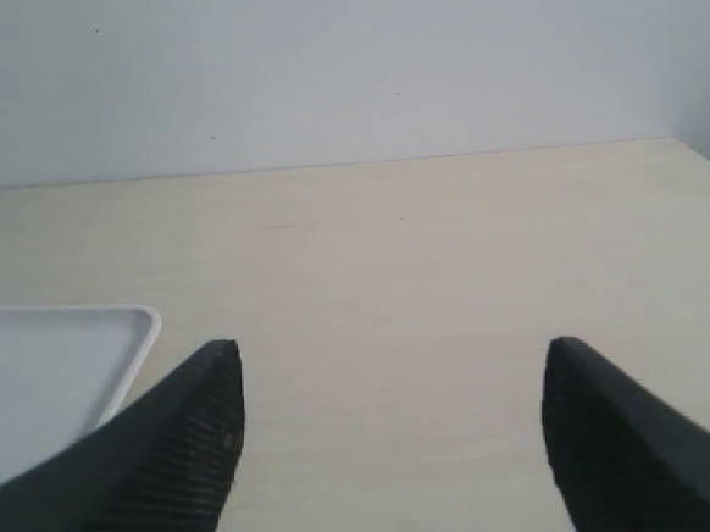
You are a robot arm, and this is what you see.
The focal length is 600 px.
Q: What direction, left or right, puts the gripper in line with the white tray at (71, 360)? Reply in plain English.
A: Measured against the claw, the white tray at (71, 360) lies left.
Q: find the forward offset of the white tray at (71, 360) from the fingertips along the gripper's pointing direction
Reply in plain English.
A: The forward distance from the fingertips along the gripper's pointing direction to the white tray at (71, 360) is 25.9 cm.
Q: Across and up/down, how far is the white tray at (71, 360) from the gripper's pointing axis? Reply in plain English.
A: To center the white tray at (71, 360) on the tool axis, the gripper moves 21.7 cm left and 16.6 cm down.
